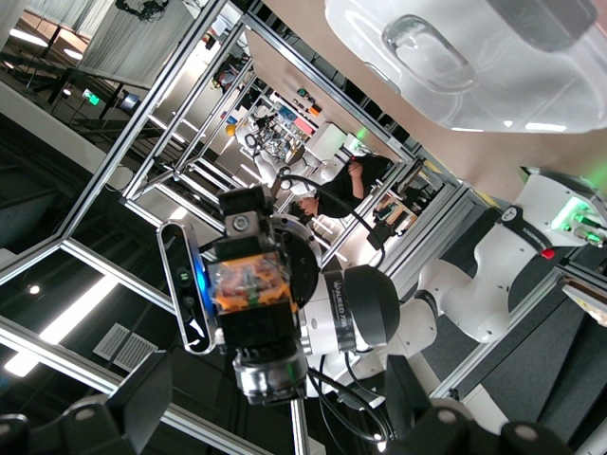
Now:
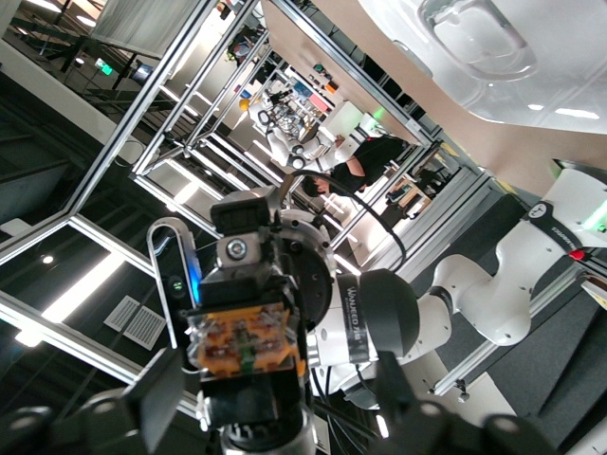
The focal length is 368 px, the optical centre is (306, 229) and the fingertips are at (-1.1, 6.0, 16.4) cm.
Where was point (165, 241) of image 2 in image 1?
[172, 238]
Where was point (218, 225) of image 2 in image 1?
[224, 209]
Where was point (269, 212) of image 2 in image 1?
[264, 198]
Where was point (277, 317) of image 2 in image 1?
[274, 263]
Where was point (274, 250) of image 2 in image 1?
[269, 226]
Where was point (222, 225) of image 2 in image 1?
[227, 208]
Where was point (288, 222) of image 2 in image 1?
[279, 219]
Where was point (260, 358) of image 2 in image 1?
[263, 295]
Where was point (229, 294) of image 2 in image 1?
[238, 248]
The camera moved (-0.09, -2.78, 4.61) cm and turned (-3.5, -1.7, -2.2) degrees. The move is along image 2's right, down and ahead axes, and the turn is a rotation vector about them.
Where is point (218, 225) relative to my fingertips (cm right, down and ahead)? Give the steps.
Same point in image 1: (224, 209)
Lens distortion: small
With the camera's turn undone = (224, 209) rotated by (3.5, 1.7, 2.2) degrees = (236, 184)
Disparity in y = 184 - 225 = -41 px
Pixels from centre = 184 - 229 = -45 px
Depth = (focal length × move down - pixels from centre × move ahead) / disparity = (368 × (-2.78) - (-45) × 4.61) / (-41) = (-1023.04 - (-207.45)) / (-41) = -815.59 / (-41) = 19.9 cm
Right of the camera = (x - centre x) × depth / focal length = (218 - 306) × 19.9 / 368 = -4.8 cm
Down from the camera = (y - centre y) × depth / focal length = (225 - 229) × 19.9 / 368 = -0.2 cm
Offset = (right, down, depth) - fingertips = (-4.8, -0.2, 19.9) - (-1.1, 6.0, 16.4) = (-3.7, -6.2, 3.5) cm
Between the fingers? no
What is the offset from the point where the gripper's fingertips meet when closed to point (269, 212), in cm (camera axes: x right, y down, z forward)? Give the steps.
Same point in image 1: (264, 198)
Lens distortion: small
With the camera's turn undone = (264, 198) rotated by (3.5, 1.7, 2.2) degrees = (276, 174)
Disparity in y = 174 - 212 = -38 px
Pixels from centre = 174 - 229 = -55 px
Depth = (focal length × move down - pixels from centre × move ahead) / disparity = (368 × (-2.78) - (-55) × 4.61) / (-38) = (-1023.04 - (-253.55)) / (-38) = -769.49 / (-38) = 20.2 cm
Right of the camera = (x - centre x) × depth / focal length = (269 - 306) × 20.2 / 368 = -2.0 cm
Down from the camera = (y - centre y) × depth / focal length = (212 - 229) × 20.2 / 368 = -0.9 cm
Offset = (right, down, depth) - fingertips = (-2.0, -0.9, 20.2) - (-1.1, 6.0, 16.4) = (-0.9, -6.9, 3.8) cm
Between the fingers? no
